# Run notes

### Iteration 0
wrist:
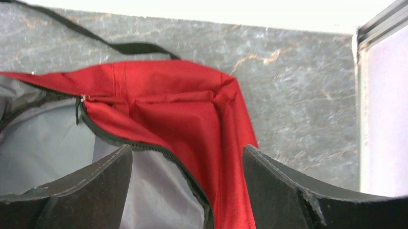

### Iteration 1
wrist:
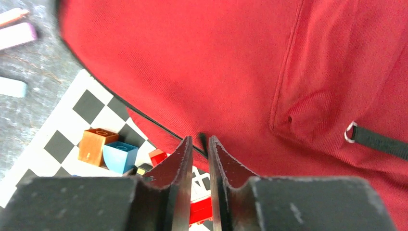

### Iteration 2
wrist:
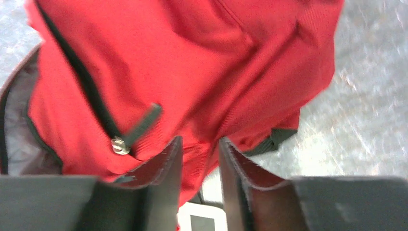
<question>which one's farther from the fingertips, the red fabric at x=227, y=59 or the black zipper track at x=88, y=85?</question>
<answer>black zipper track</answer>
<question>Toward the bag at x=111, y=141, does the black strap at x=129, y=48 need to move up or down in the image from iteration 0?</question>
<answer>down</answer>
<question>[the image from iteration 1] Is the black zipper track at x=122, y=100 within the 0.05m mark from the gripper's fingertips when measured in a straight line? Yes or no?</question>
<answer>No</answer>
